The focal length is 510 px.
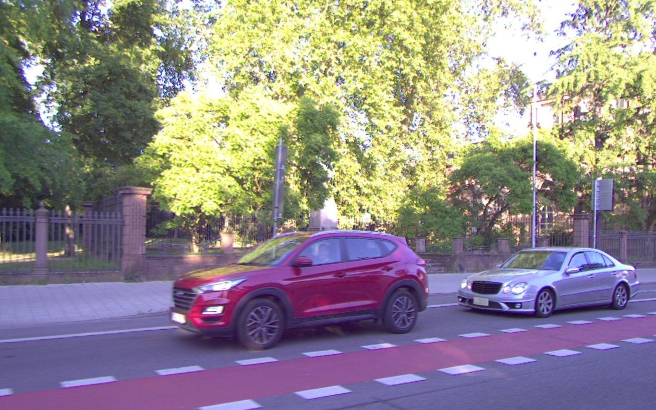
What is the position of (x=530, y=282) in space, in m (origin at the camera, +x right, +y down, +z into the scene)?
(4.03, 1.51, 10.73)

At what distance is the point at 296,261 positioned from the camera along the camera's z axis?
7397 mm

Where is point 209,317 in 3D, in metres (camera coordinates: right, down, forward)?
(-1.64, 1.48, 6.87)

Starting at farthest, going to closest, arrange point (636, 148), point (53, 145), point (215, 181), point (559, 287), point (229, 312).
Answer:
1. point (636, 148)
2. point (53, 145)
3. point (215, 181)
4. point (559, 287)
5. point (229, 312)

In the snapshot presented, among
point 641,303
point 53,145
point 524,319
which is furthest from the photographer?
point 53,145

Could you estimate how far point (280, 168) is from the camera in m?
13.8

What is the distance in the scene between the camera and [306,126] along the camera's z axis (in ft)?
57.0

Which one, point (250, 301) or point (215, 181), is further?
point (215, 181)

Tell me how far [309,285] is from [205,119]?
35.3 feet

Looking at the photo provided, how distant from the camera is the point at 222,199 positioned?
52.0ft

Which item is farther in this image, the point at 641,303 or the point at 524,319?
the point at 641,303

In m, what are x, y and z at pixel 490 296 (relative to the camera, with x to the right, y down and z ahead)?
(3.31, 1.82, 10.89)

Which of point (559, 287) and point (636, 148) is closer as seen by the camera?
point (559, 287)

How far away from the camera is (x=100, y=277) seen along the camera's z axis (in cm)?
1427

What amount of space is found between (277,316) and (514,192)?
64.3ft

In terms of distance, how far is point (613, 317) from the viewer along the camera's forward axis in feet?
34.4

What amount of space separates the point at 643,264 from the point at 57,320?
31823mm

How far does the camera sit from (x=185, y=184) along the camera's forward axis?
14.8 metres

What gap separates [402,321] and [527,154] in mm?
20618

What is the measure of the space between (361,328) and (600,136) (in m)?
32.1

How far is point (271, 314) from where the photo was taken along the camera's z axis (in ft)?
23.6

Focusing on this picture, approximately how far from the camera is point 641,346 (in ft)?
25.4

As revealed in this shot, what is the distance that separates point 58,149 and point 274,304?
12098mm
